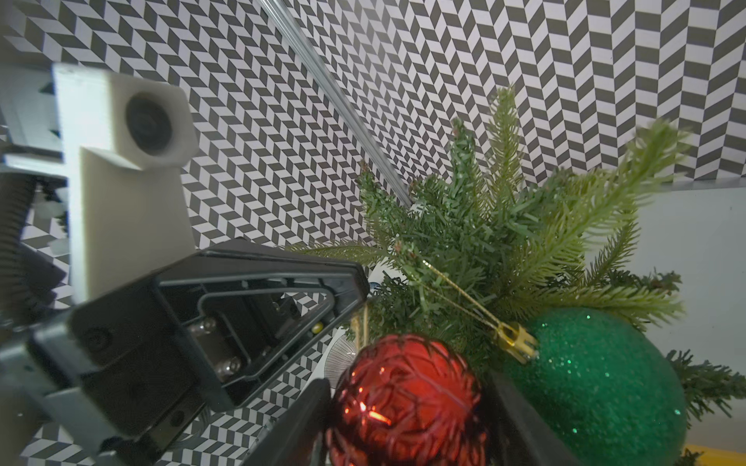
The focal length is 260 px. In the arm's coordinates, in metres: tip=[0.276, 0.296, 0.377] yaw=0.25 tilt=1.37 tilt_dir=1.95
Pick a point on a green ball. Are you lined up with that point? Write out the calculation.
Green ball: pixel (597, 387)
Going straight down, the gripper lands at: (398, 389)
Gap right in the image: about 0.061 m
Gap up in the image: about 0.000 m
Image right, in the arm's axes = (cos(yaw), sin(yaw)) = (cos(0.25), sin(0.25)) = (0.969, 0.247)
Image up, in the arm's axes = (-sin(yaw), cos(yaw)) = (-0.247, 0.969)
Move = gap right * image right + gap up * image up = 0.061 * (0.969, 0.247) + 0.000 * (-0.247, 0.969) = (0.059, 0.015) m
Goal = tip + move = (0.276, 0.296) + (0.059, 0.015) = (0.335, 0.311) m
Length of the move = sqrt(0.059^2 + 0.015^2) = 0.061 m
Lined up (within 0.02 m)? 0.061 >= 0.02, so no
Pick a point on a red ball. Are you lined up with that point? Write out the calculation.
Red ball: pixel (407, 403)
Going straight down, the gripper lands at: (398, 389)
Gap right in the image: about 0.015 m
Gap up in the image: about -0.013 m
Image right, in the arm's axes = (cos(yaw), sin(yaw)) = (cos(0.25), sin(0.25)) = (0.969, 0.247)
Image up, in the arm's axes = (-sin(yaw), cos(yaw)) = (-0.247, 0.969)
Move = gap right * image right + gap up * image up = 0.015 * (0.969, 0.247) + (-0.013) * (-0.247, 0.969) = (0.018, -0.009) m
Goal = tip + move = (0.276, 0.296) + (0.018, -0.009) = (0.294, 0.287) m
Length of the move = sqrt(0.018^2 + (-0.009)^2) = 0.02012 m
Lined up (within 0.02 m)? 0.02012 >= 0.02, so no
